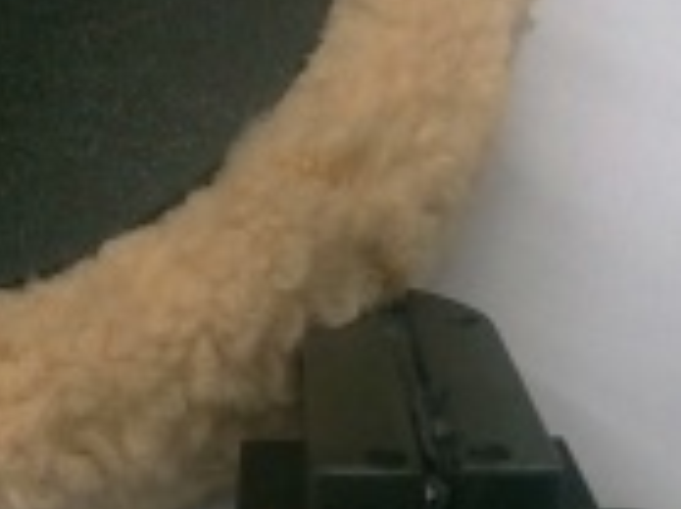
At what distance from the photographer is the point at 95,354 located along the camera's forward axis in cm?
8.9

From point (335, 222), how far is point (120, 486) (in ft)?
0.094

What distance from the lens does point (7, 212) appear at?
0.087 m

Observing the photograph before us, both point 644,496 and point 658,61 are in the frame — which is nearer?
point 644,496

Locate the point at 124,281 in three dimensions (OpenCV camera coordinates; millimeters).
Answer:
(-17, 2, 85)

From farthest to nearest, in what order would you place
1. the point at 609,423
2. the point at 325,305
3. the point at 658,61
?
the point at 658,61, the point at 609,423, the point at 325,305

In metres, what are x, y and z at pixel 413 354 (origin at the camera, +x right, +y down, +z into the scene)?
(0.006, 0.009, 0.089)

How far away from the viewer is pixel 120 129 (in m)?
0.092

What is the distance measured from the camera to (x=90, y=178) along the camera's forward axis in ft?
0.293

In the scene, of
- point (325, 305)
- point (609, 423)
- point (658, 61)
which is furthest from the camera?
point (658, 61)

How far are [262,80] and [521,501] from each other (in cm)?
4.3

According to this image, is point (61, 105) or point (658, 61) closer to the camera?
point (61, 105)

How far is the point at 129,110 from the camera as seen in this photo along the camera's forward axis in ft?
0.305

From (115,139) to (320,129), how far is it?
0.068ft

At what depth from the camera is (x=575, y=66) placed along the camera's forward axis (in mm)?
141

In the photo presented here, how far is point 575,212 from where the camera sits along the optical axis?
12.9cm

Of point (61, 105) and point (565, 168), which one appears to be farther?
point (565, 168)

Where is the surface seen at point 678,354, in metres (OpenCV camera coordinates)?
(0.037, 0.011, 0.119)

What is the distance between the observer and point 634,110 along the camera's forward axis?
0.449 feet

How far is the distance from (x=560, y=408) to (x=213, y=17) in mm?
55

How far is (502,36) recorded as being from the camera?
110 millimetres
